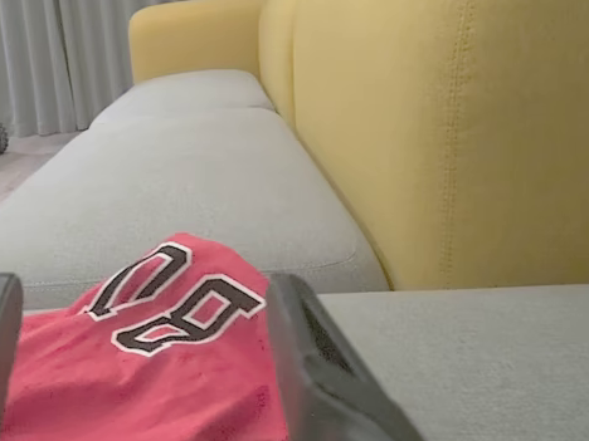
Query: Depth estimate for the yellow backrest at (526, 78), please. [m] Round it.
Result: The camera is 0.61 m from the yellow backrest at (526, 78).
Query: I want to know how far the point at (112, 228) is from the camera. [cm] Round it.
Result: 75 cm, roughly.
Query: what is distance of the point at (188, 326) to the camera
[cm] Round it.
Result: Around 26 cm.
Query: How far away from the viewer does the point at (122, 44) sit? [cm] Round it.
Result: Somewhere near 364 cm.
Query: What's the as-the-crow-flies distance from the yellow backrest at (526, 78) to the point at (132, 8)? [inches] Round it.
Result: About 133 in.
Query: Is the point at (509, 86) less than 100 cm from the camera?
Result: yes
